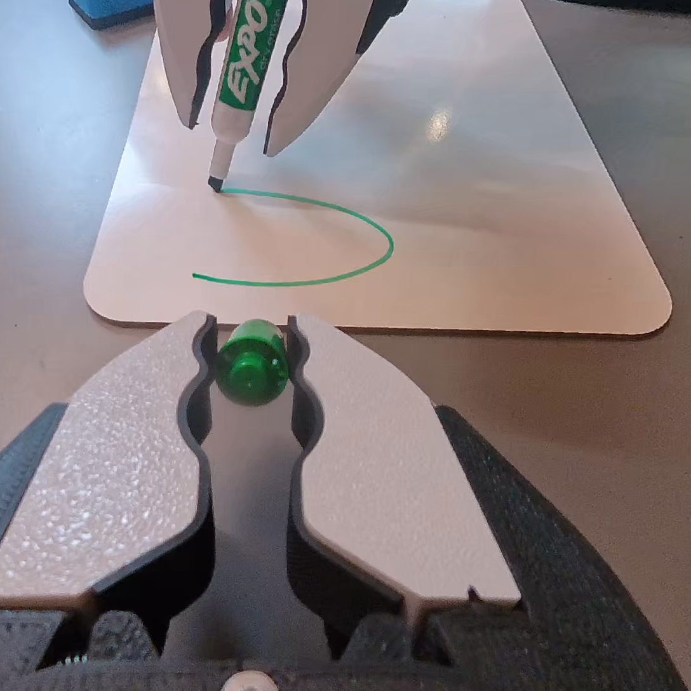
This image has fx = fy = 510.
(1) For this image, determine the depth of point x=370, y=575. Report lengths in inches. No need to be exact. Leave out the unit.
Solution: 3
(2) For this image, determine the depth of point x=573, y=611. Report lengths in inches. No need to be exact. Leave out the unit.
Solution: 3
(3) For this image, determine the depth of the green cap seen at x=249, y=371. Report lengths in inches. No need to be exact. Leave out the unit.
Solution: 5
